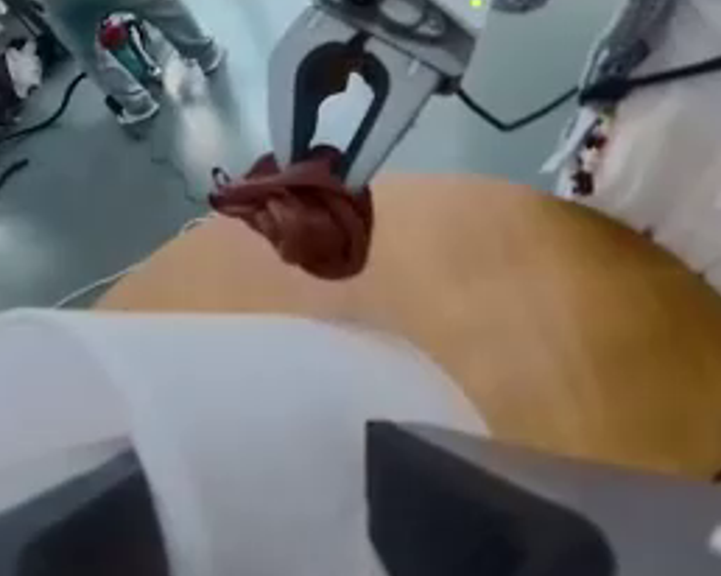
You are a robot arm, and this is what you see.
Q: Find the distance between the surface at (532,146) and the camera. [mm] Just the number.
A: 1341
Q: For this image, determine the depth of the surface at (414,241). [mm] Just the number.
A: 490
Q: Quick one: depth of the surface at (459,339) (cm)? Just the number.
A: 43.6
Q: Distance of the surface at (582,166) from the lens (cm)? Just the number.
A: 47.3
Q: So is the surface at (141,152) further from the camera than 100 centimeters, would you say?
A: Yep.
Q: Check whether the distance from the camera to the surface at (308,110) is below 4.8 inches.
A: Nope.
